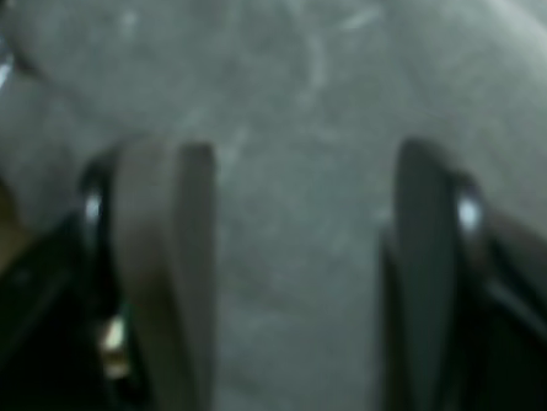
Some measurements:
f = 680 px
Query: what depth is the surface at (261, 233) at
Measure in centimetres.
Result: 12.8 cm
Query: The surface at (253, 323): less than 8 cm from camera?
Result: nope
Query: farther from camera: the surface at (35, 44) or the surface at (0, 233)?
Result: the surface at (0, 233)
